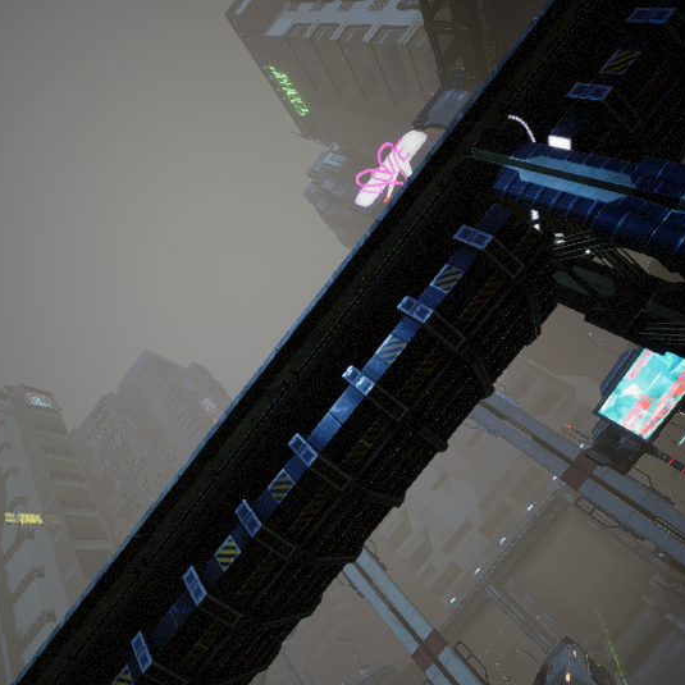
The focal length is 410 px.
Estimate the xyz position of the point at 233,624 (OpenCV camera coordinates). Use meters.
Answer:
(-1.65, 4.28, 5.86)

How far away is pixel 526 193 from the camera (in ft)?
20.4

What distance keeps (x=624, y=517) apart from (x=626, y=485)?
173 centimetres

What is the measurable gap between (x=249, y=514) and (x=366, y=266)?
4.28 m

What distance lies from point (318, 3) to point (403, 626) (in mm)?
75980

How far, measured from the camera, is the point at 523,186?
627 centimetres

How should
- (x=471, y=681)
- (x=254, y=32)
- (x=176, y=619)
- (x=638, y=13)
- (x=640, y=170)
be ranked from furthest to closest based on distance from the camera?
(x=254, y=32) > (x=471, y=681) > (x=638, y=13) > (x=176, y=619) > (x=640, y=170)

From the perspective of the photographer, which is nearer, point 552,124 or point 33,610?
point 552,124

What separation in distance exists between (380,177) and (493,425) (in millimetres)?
42544

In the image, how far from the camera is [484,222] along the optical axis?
20.8 feet

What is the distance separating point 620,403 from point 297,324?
10.3 metres

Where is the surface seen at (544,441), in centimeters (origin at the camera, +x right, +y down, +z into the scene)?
(1246, 620, 2570)

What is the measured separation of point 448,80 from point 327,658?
8647 cm

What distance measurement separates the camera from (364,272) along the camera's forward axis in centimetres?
679

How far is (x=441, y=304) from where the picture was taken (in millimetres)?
6168

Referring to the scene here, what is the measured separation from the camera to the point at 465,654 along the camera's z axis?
194 ft

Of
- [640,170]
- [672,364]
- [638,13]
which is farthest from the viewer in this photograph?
[672,364]

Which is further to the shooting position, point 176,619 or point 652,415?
point 652,415

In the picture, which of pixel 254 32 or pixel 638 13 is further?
pixel 254 32

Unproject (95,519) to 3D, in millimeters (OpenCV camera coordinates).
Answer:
(-35571, 25514, 55592)

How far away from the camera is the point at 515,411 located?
2721 centimetres

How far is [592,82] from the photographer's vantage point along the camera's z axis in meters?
6.50

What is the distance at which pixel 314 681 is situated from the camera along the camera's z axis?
176 ft
